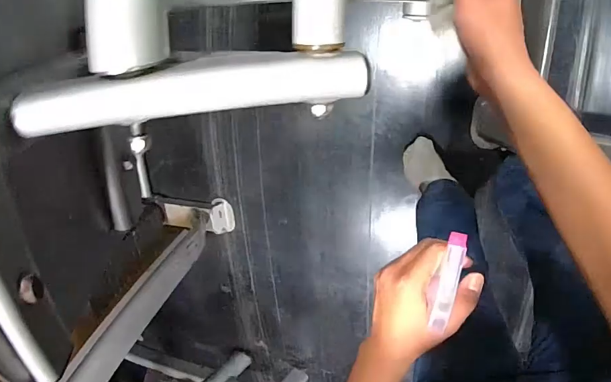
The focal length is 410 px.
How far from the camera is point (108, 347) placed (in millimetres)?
777

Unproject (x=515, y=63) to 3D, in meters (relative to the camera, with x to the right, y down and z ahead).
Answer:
(0.146, -0.091, 0.254)

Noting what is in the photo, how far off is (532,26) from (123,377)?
272.3 cm

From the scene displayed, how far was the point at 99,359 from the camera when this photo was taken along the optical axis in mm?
737

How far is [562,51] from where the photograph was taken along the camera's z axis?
2.674 feet

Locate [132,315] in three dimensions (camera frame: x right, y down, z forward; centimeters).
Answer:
(-41.1, 28.2, 86.1)

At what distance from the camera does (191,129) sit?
1.205m

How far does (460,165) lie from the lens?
1.041m

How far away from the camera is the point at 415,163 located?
102.9 centimetres

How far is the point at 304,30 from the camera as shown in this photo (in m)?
0.267

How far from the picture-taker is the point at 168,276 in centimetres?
102.2

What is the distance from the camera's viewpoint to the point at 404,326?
0.347 m

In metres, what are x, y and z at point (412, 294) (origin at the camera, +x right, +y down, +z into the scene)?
(0.090, 0.091, 0.342)
